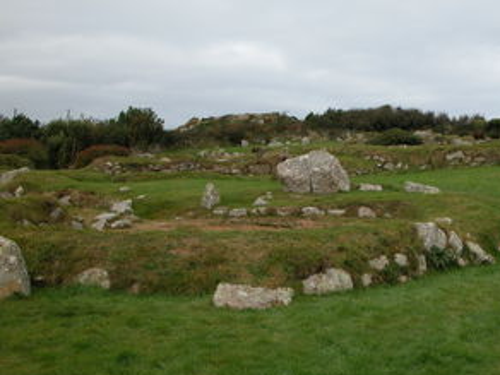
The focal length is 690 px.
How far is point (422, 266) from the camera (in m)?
7.540
